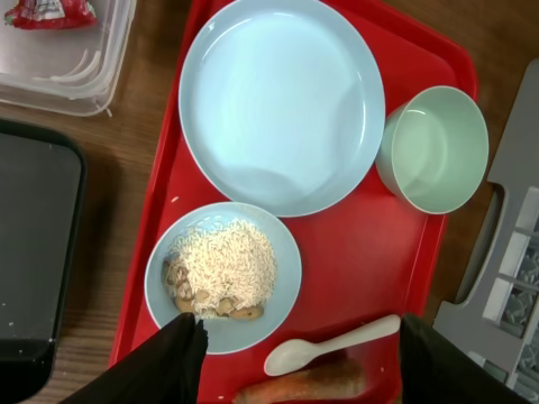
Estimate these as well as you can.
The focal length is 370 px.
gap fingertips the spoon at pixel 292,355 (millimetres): 274
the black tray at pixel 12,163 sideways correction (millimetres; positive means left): 203
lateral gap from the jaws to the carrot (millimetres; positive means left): -30
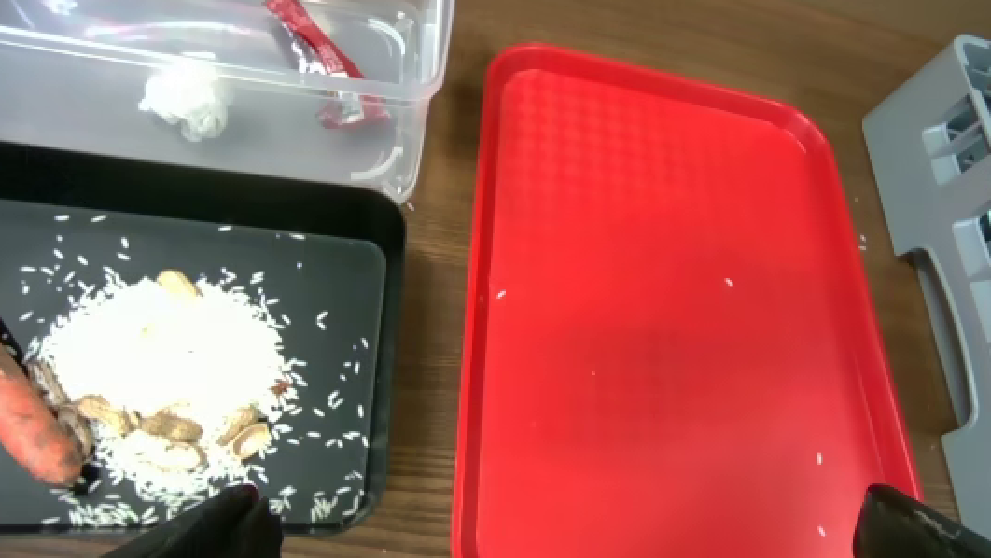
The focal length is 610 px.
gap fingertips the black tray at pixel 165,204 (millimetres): 336
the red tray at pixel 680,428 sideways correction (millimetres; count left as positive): -70
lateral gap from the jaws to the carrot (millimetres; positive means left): 245
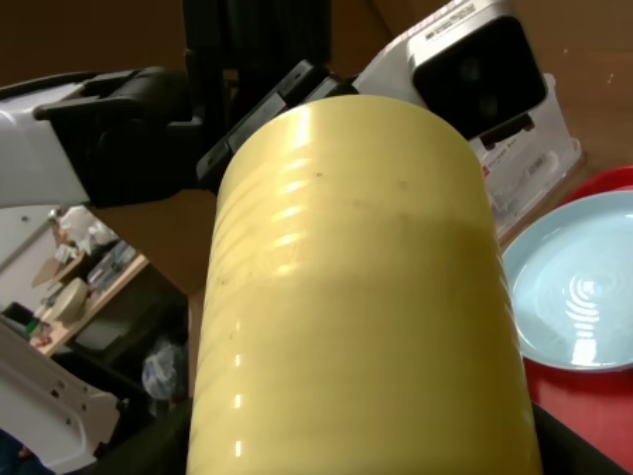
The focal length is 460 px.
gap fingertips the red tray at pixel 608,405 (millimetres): 300
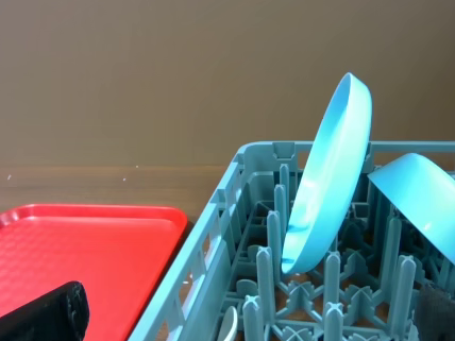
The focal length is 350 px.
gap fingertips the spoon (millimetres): 213
